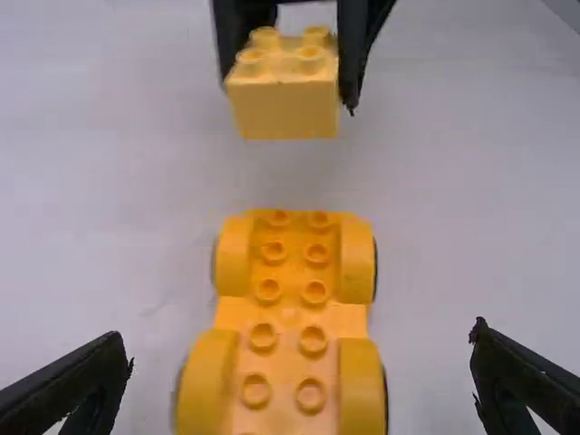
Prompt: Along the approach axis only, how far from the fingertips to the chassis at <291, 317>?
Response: Approx. 0.021 metres.

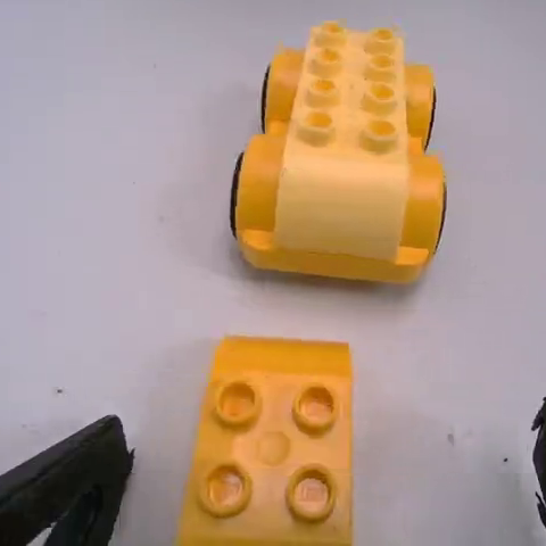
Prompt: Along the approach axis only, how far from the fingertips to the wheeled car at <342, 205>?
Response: Approx. 0.039 metres.

